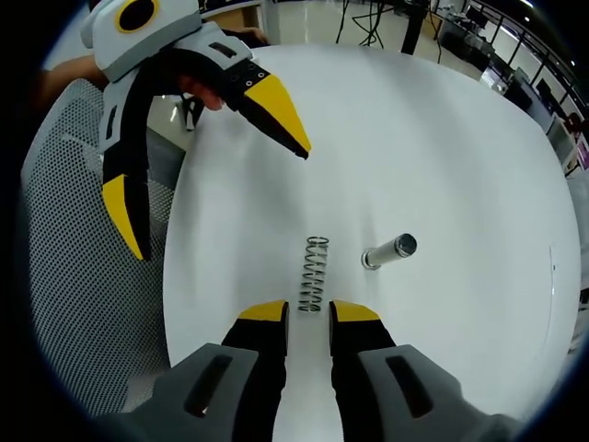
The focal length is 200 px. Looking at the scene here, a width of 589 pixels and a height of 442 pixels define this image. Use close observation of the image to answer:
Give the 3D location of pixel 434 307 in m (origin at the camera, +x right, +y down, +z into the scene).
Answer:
(0.108, 0.073, 0.119)

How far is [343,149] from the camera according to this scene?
0.171m

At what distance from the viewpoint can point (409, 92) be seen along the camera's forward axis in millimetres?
208

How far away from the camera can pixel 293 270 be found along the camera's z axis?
0.136m

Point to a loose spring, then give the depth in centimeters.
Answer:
(315, 273), 13.4 centimeters

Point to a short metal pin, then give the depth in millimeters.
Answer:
[390,250], 88 millimeters

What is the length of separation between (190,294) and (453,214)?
244 mm

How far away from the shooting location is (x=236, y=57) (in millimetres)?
81

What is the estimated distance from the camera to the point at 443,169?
0.162 metres

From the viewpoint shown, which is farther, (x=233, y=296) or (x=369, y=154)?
(x=369, y=154)

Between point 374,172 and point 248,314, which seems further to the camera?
point 374,172

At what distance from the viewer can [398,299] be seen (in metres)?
0.124

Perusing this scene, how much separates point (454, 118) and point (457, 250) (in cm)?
20.4

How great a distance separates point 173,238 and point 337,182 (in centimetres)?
15.3

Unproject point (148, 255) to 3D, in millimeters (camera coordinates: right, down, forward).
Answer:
(-81, 20, 78)

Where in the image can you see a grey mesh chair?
(82, 276)

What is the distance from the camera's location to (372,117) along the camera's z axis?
0.611 feet

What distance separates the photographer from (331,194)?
0.155 meters

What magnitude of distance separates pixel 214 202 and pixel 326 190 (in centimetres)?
9.6

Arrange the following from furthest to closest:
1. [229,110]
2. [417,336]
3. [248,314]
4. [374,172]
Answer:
[229,110], [374,172], [417,336], [248,314]
